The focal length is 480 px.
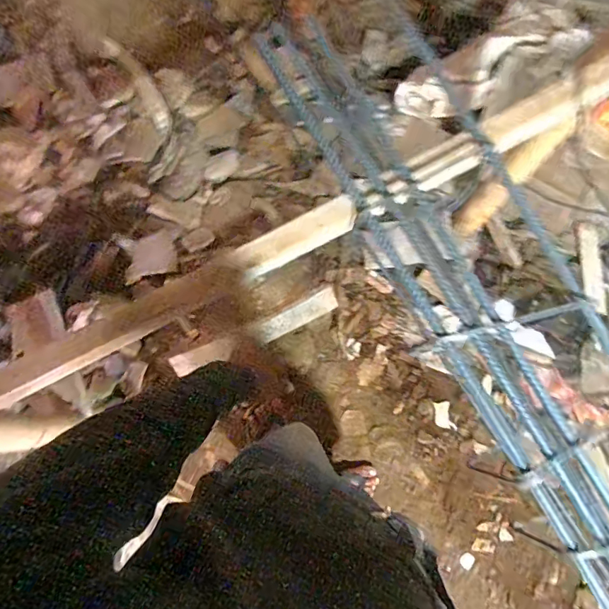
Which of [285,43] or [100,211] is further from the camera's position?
[285,43]

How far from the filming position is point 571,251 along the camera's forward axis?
1.371 metres

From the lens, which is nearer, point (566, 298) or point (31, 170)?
point (566, 298)

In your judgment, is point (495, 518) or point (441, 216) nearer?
point (495, 518)

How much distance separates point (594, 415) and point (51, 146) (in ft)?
5.893

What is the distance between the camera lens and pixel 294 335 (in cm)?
144.2

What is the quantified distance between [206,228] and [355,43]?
2.840ft

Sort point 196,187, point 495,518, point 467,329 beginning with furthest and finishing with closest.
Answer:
1. point 196,187
2. point 467,329
3. point 495,518

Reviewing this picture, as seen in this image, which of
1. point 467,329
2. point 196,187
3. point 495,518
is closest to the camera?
point 495,518

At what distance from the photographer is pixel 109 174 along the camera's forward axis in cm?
157.0

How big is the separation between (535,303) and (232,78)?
125.2cm

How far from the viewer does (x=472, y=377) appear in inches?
55.13

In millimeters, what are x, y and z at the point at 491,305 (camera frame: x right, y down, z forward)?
(558, 3, 1444)

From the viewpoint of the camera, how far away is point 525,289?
4.584 ft

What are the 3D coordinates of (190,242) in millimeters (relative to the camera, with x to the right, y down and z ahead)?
(-367, -197, 1545)

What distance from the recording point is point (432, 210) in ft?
4.888

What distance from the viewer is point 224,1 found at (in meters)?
1.775

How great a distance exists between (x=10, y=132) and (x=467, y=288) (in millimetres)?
1496

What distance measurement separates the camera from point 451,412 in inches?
54.03

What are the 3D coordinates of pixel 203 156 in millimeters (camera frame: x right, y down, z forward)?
(-342, -498, 1627)

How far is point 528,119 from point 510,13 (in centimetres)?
98.6

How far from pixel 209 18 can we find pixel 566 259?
1464 mm

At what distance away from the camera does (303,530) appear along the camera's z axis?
541 mm
